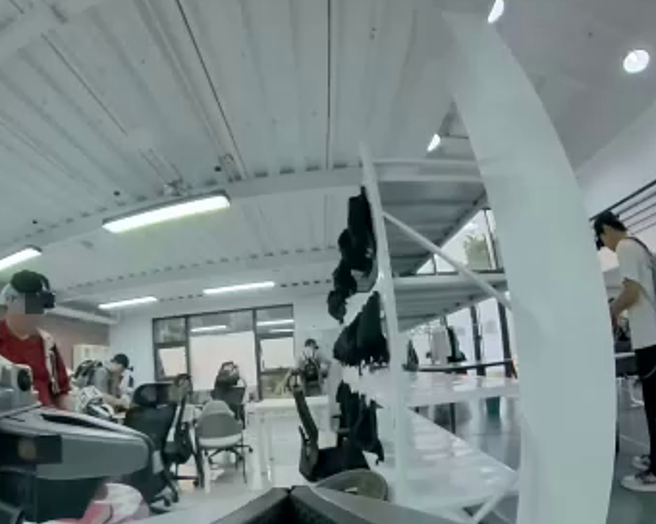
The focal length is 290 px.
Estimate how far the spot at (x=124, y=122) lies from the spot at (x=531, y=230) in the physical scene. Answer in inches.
91.9

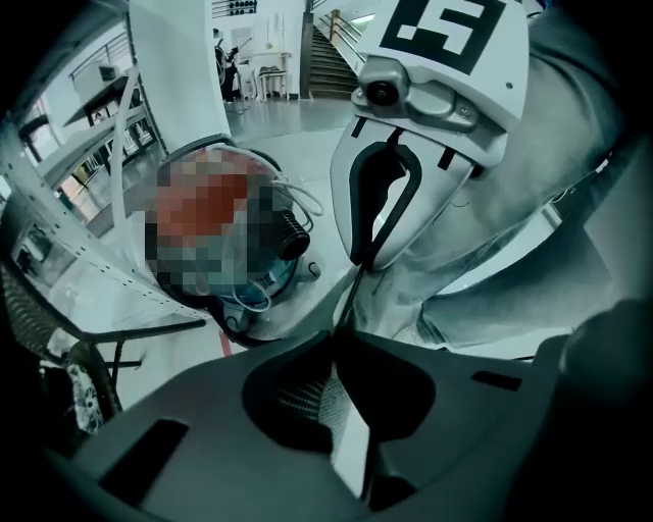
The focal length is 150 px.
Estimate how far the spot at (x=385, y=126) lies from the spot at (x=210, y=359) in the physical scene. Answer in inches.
26.3

